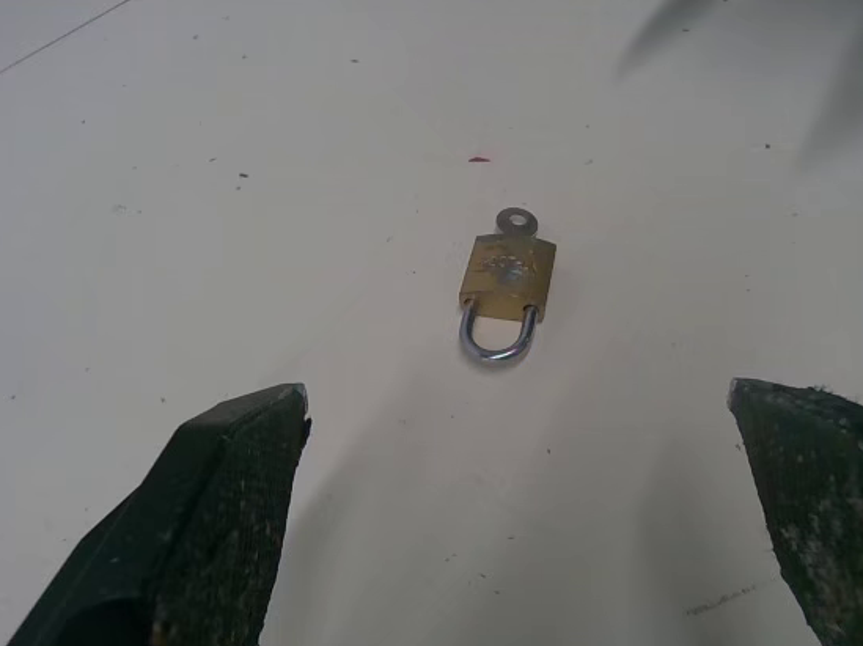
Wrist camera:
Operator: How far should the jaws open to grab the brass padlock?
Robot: The brass padlock: about 0.023 m.
